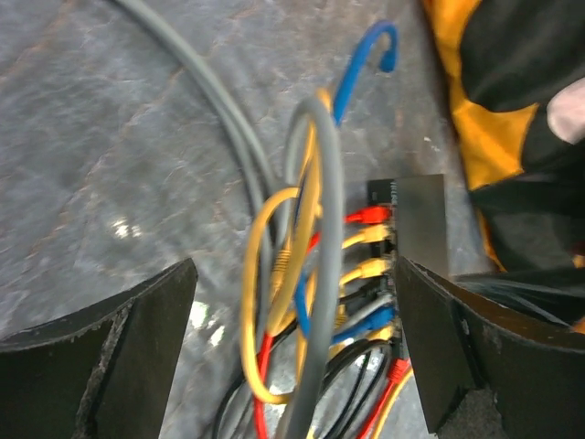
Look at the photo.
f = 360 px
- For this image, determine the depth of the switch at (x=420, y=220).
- Approximately 32.6 cm.
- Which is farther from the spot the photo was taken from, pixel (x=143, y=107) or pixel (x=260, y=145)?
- That would be pixel (x=260, y=145).
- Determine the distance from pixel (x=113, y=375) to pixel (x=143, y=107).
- Somewhere around 14.5 cm.
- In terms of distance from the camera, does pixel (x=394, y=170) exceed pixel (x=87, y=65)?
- yes
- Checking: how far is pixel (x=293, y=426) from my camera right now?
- Maybe 9.9 cm.
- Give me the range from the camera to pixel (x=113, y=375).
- Roughly 8.4 cm from the viewpoint.
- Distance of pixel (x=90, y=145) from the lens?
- 17.0 cm or so.
